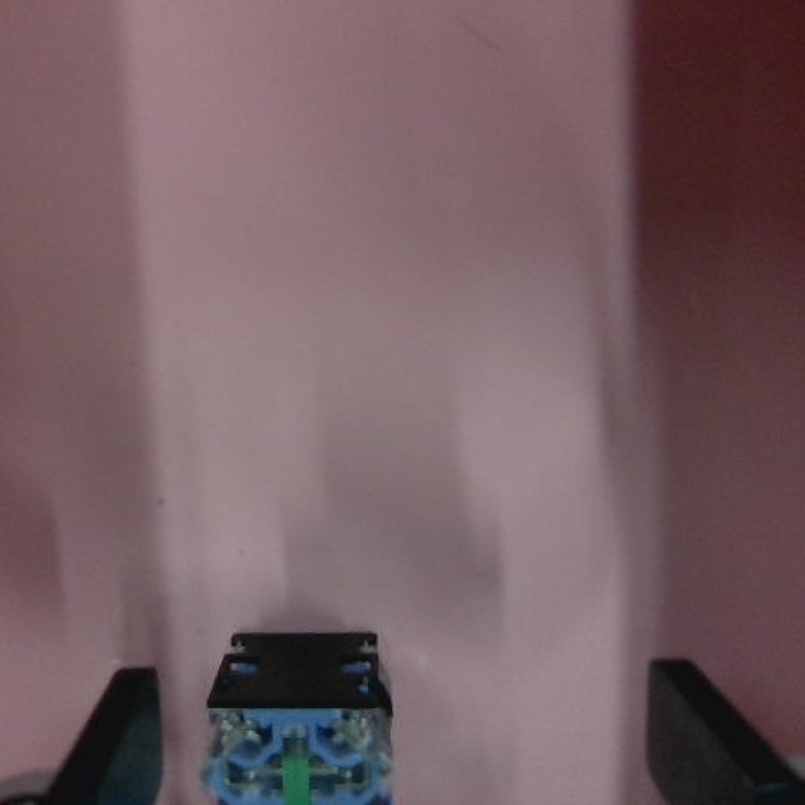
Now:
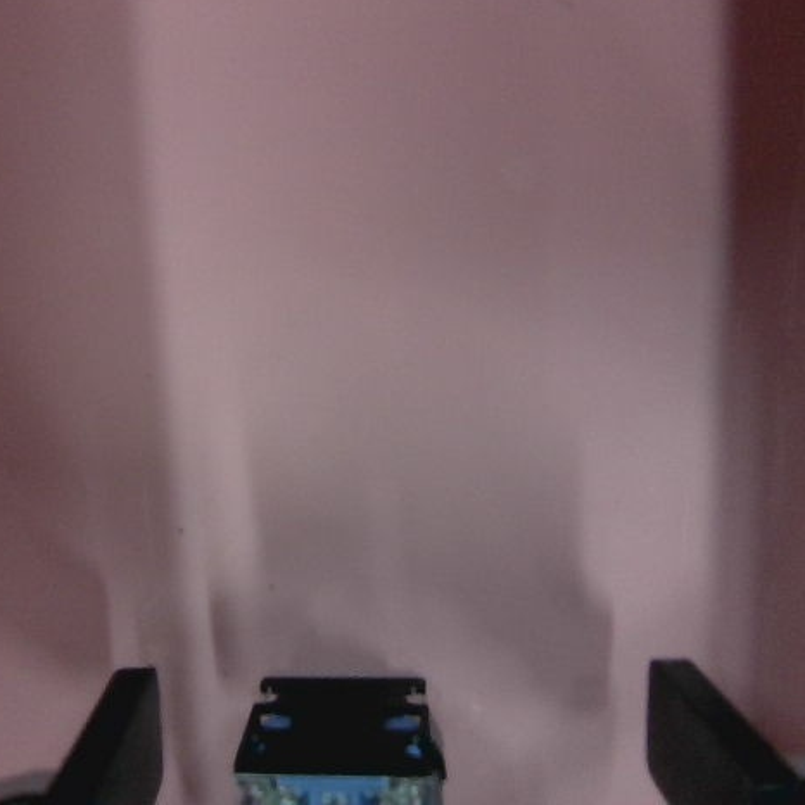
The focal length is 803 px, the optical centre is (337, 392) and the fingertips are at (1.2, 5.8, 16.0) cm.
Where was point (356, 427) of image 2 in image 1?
[314, 410]
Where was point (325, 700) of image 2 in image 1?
[288, 650]
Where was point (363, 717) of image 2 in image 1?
[321, 664]
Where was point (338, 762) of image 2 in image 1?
[299, 699]
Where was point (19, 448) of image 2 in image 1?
[16, 428]
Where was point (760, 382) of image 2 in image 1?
[664, 377]
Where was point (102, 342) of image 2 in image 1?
[92, 335]
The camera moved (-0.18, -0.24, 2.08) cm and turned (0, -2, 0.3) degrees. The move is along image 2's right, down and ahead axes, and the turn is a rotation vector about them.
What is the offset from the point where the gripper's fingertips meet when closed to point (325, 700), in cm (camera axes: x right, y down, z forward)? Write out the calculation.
In image 1: (288, 650)
Lens distortion: small
Without the rotation = (288, 650) rotated by (0, 2, -0.3) degrees = (317, 650)
Disparity in y = 650 - 700 = -50 px
Pixels from centre = 650 - 392 = 258 px
Depth = (focal length * move down - pixels from centre * move ahead) / disparity = (803 * (-0.24) - 258 * 2.08) / (-50) = (-192.72 - 536.64) / (-50) = -729.36 / (-50) = 14.6 cm
Right of the camera = (x - centre x) * depth / focal length = (325 - 337) * 14.6 / 803 = -0.2 cm
Down from the camera = (y - centre y) * depth / focal length = (700 - 392) * 14.6 / 803 = 5.6 cm
From the fingertips = (right, down, depth) - fingertips = (-0.2, 5.6, 14.6) - (1.2, 5.8, 16.0) = (-1.4, -0.2, -1.4) cm
Between the fingers? yes
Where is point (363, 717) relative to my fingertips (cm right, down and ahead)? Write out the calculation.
In image 1: (321, 664)
Lens distortion: small
Without the rotation = (321, 664) rotated by (0, 2, -0.3) degrees = (350, 664)
Disparity in y = 664 - 717 = -53 px
Pixels from centre = 664 - 392 = 272 px
Depth = (focal length * move down - pixels from centre * move ahead) / disparity = (803 * (-0.24) - 272 * 2.08) / (-53) = (-192.72 - 565.76) / (-53) = -758.48 / (-53) = 14.3 cm
Right of the camera = (x - centre x) * depth / focal length = (363 - 337) * 14.3 / 803 = 0.5 cm
Down from the camera = (y - centre y) * depth / focal length = (717 - 392) * 14.3 / 803 = 5.8 cm
From the fingertips = (right, down, depth) - fingertips = (0.5, 5.8, 14.3) - (1.2, 5.8, 16.0) = (-0.7, 0.0, -1.7) cm
Between the fingers? yes
